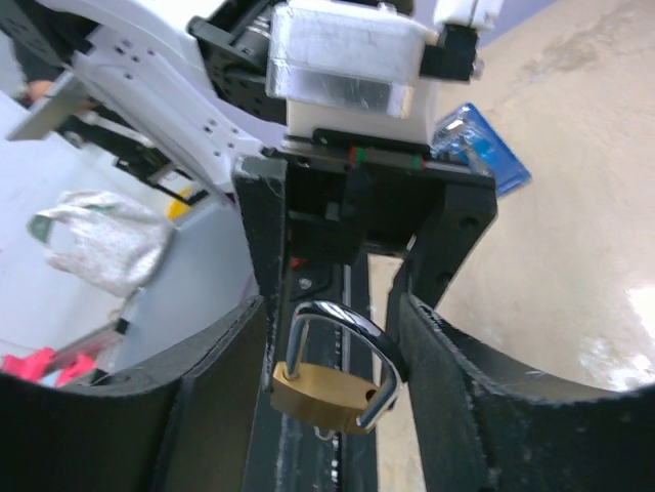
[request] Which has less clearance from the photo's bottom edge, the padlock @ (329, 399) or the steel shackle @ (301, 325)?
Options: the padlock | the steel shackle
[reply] the padlock
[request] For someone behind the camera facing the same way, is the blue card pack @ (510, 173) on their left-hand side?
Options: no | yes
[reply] no
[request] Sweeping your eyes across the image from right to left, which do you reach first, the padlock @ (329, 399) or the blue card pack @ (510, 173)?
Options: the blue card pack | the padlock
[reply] the blue card pack
